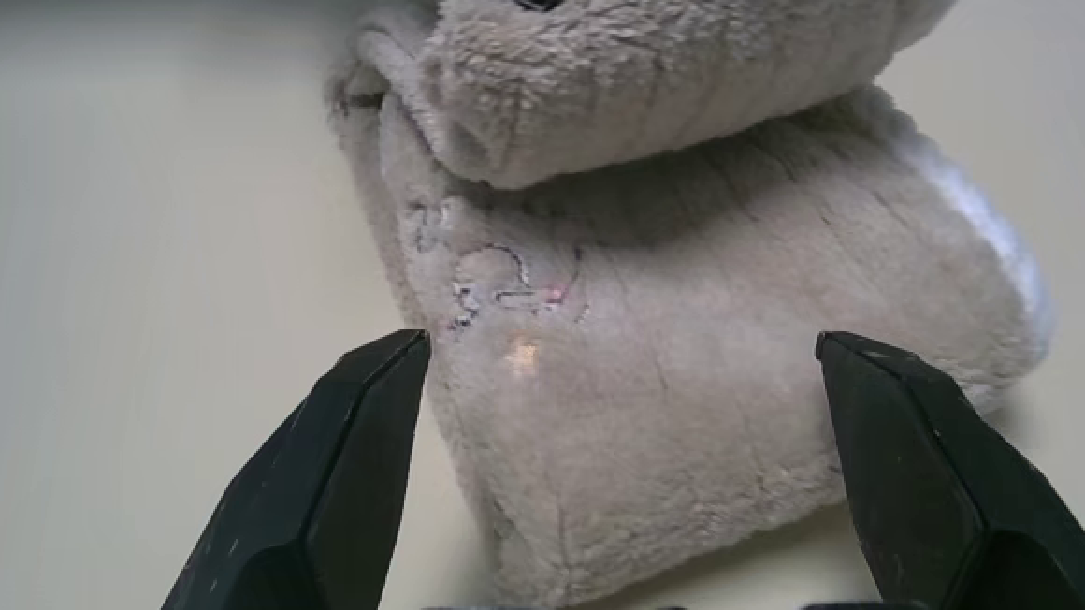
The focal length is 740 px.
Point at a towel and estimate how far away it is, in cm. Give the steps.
Pixel: (638, 186)
Edge pixels: (402, 306), (913, 129)
Size in pixels = sqrt((913 - 402)^2 + (306 - 129)^2) = 541 px
Physical size ≈ 13.5 cm
Distance = focal length * physical size / size in pixels = 740 * 13.5 / 541 = 18.5 cm
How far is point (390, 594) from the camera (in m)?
0.149
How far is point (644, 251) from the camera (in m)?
0.169
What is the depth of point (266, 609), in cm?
7.5
